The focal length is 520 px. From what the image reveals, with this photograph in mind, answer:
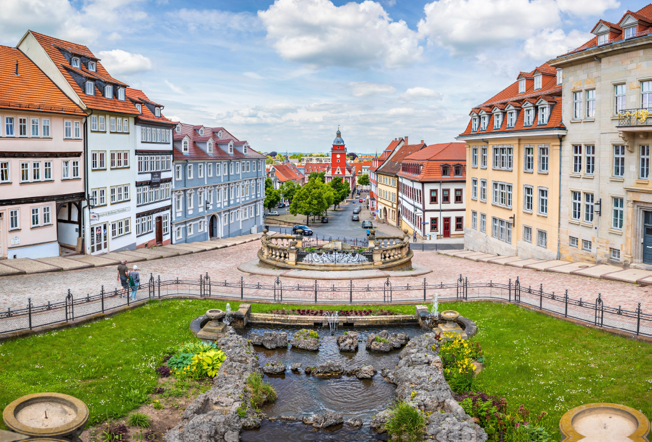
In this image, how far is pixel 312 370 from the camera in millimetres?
16607

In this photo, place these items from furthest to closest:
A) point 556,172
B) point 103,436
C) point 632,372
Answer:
point 556,172 → point 632,372 → point 103,436

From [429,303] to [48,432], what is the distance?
16.2 meters

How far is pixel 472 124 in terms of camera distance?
46641 millimetres

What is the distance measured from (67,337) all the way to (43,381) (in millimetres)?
3391

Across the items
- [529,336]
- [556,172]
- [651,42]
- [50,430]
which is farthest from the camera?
[556,172]

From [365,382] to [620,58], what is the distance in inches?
929

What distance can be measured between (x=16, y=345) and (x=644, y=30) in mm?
32083

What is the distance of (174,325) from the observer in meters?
19.1

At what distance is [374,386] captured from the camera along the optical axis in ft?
51.7

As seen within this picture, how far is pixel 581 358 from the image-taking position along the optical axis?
1550 cm

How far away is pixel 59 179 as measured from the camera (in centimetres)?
3307

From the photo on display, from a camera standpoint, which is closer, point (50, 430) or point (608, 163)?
point (50, 430)

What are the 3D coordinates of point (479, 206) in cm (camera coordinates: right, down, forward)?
(1361, -130, 4597)

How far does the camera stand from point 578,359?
50.6 feet

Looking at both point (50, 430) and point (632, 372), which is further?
point (632, 372)

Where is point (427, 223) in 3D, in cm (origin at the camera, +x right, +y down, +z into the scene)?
(1227, 34, 6301)

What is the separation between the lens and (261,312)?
830 inches

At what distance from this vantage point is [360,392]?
15.4m

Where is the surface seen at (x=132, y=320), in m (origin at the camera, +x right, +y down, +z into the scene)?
(-7.21, 3.69, 19.24)

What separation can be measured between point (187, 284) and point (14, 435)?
1546 cm

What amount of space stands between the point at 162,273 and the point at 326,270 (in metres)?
9.54
